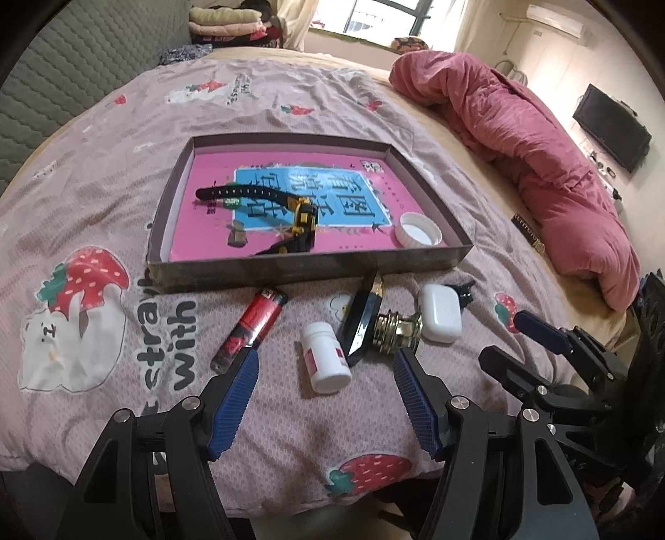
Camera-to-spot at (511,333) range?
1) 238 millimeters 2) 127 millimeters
1
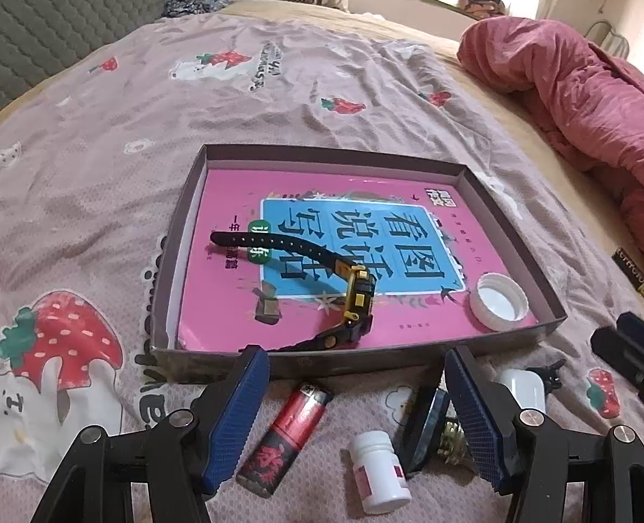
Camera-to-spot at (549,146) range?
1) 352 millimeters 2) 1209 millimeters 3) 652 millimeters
3
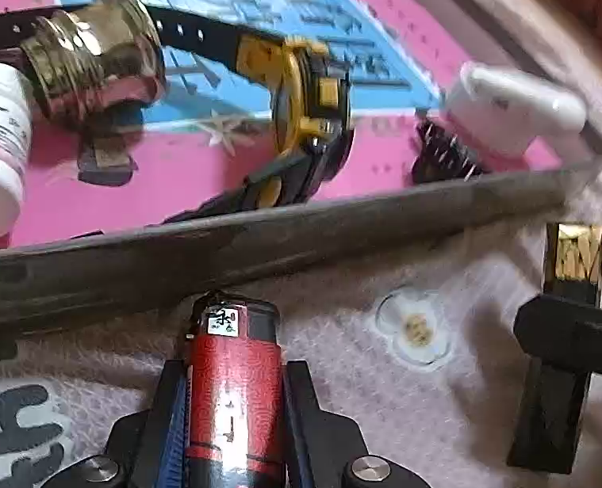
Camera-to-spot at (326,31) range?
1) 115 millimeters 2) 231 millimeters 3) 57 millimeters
2
